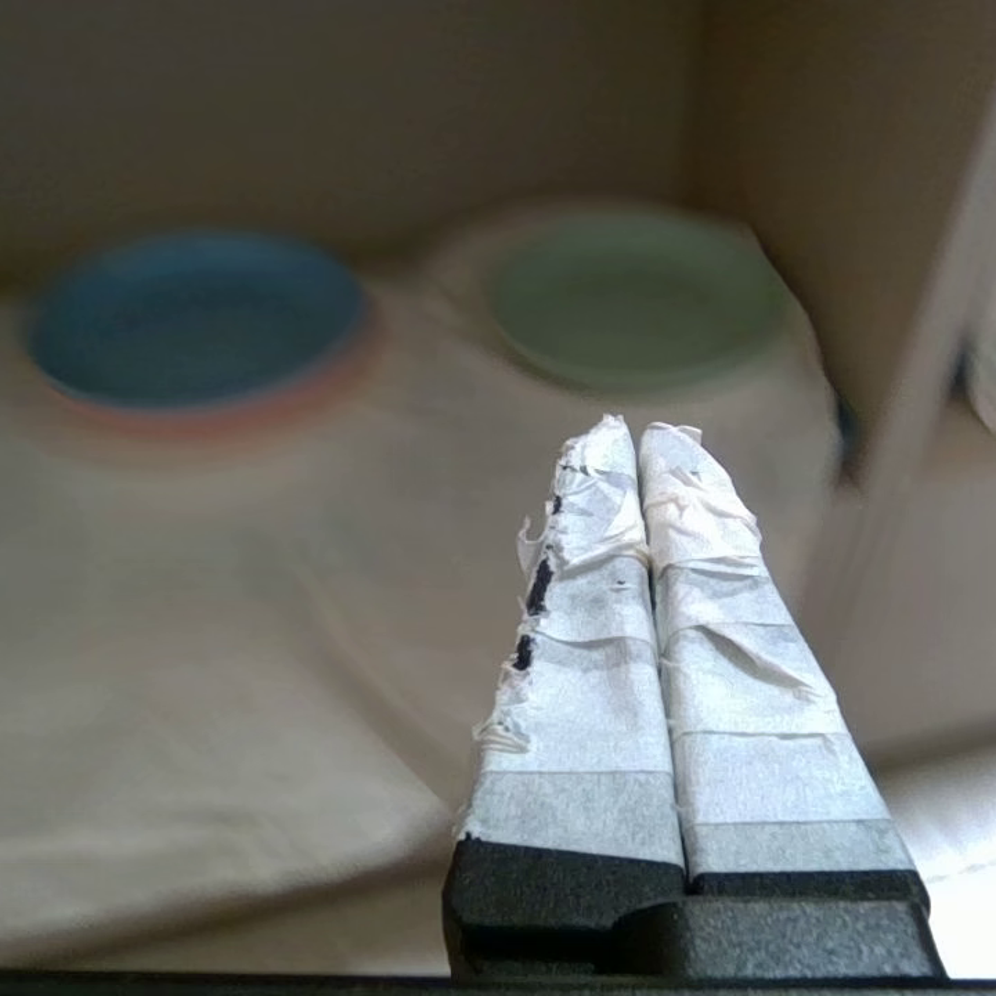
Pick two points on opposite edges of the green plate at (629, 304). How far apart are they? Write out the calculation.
Actual size ≈ 19.1 cm
Endpoints: (491, 311), (786, 297)
Size in the image = √((786 − 491)² + (311 − 297)²) = 295 px
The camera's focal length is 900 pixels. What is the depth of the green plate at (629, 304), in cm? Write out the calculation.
Depth = focal length × actual size ÷ size in the image = 900 × 19.1 ÷ 295 = 58.3 cm
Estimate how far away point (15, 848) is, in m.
0.459
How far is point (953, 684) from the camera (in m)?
0.785
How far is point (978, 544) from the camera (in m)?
0.652
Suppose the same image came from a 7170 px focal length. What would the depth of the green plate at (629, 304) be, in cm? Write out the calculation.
Depth = focal length × actual size ÷ size in the image = 7170 × 19.1 ÷ 295 = 464.2 cm
